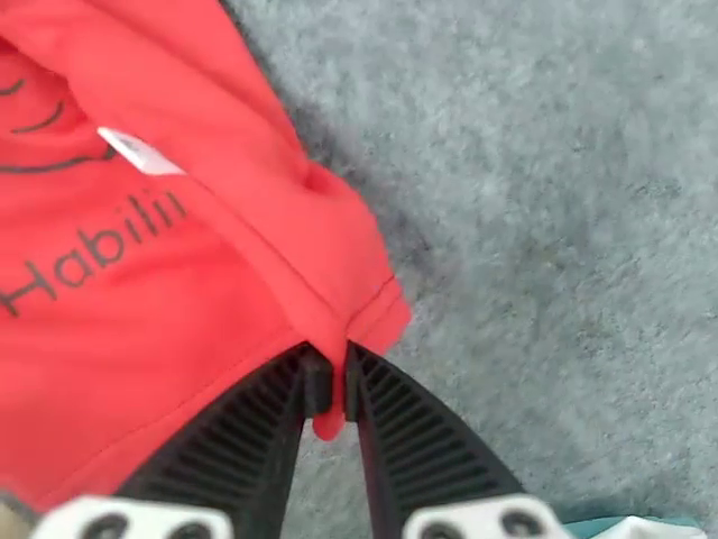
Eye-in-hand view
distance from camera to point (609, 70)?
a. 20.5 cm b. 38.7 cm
a. 20.5 cm
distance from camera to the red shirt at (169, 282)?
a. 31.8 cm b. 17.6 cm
b. 17.6 cm
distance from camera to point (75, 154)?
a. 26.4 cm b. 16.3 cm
b. 16.3 cm
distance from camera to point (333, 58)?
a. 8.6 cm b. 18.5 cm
b. 18.5 cm
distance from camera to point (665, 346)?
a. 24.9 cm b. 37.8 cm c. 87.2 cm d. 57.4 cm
a. 24.9 cm
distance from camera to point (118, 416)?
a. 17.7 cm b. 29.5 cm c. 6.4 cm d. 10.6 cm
a. 17.7 cm
